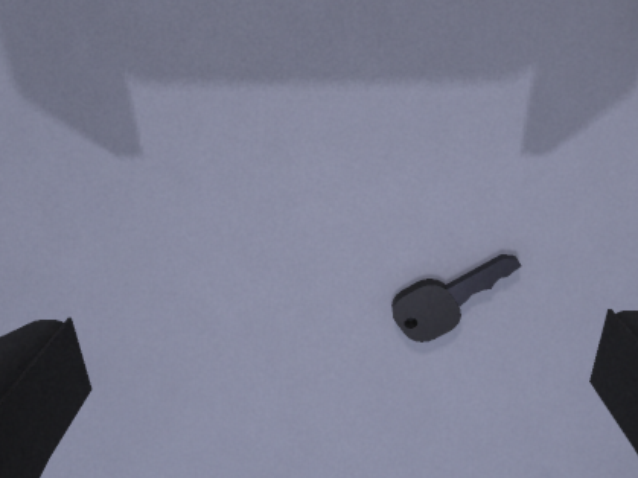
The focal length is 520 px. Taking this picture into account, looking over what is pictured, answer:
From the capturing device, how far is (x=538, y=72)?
0.12 meters

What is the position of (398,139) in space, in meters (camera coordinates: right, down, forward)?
(0.020, -0.025, 0.133)

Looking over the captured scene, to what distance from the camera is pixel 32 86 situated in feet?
0.43

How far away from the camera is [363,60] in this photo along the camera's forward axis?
0.12 meters

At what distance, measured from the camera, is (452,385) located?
16.7 centimetres

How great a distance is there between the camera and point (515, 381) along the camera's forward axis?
0.17 m

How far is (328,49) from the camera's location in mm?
124

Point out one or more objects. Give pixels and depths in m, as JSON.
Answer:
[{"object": "key", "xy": [445, 300], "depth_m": 0.149}]

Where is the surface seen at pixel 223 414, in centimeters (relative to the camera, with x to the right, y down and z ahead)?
(-3.3, 6.0, 17.7)

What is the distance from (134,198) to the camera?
0.470 ft

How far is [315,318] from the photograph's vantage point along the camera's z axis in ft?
0.52
